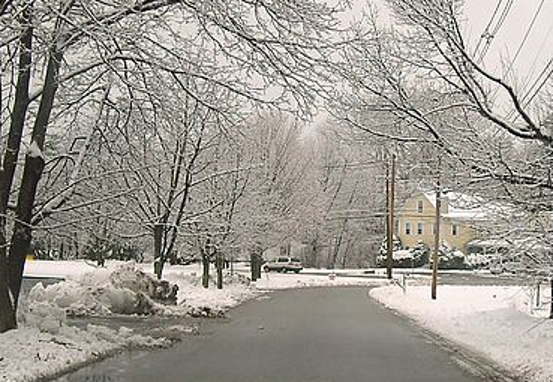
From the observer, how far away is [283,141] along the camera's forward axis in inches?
2281

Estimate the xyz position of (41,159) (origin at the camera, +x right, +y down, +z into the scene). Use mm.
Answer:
(-3769, -529, 16647)

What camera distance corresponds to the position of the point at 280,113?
1640 centimetres

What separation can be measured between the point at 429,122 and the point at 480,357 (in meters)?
6.37

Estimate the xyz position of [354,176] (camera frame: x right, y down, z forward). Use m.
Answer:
(6.19, -1.19, 78.43)

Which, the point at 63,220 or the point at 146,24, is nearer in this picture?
the point at 146,24

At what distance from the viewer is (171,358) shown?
55.5ft

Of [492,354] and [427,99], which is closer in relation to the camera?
[492,354]

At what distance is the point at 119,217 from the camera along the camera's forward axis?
21.3 metres

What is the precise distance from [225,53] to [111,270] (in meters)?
15.8

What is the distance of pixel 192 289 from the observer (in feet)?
134

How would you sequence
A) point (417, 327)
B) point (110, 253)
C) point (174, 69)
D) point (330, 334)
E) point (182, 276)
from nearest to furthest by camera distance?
point (174, 69) < point (330, 334) < point (417, 327) < point (182, 276) < point (110, 253)

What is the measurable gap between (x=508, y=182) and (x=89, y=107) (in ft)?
30.4

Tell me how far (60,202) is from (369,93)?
8033 millimetres

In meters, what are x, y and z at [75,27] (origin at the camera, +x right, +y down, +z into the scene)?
(-2.73, -2.25, 13.94)

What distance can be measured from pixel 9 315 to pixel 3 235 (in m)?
1.30

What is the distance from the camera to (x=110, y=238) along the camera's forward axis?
119ft

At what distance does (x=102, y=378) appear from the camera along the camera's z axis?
47.1ft

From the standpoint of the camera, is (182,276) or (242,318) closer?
(242,318)

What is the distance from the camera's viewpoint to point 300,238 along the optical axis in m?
73.4

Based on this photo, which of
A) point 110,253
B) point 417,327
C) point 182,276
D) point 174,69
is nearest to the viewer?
point 174,69

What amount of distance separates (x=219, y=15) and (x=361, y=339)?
895 centimetres

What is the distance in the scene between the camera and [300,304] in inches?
1398
